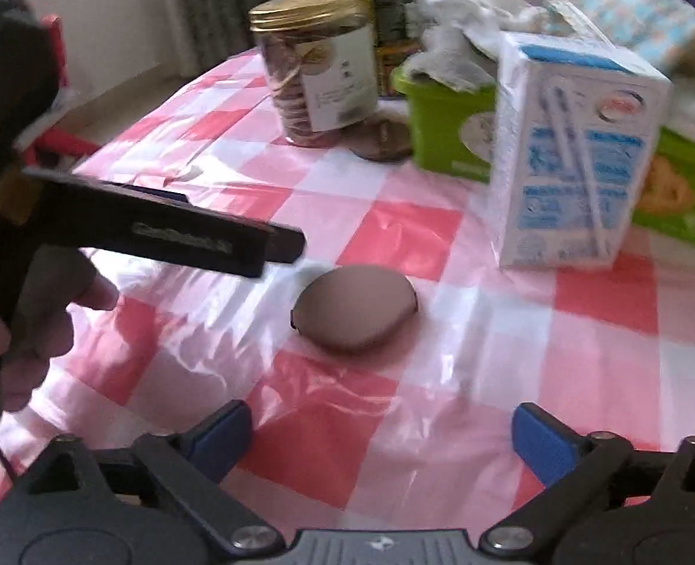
d(the spot at x=280, y=97, the spot at x=218, y=448) (cm) = 26.4
the spot at x=188, y=339 distance to camera (cm) = 19.6
brown puff (x, y) = x=357, y=307
desk (x, y) = x=642, y=369
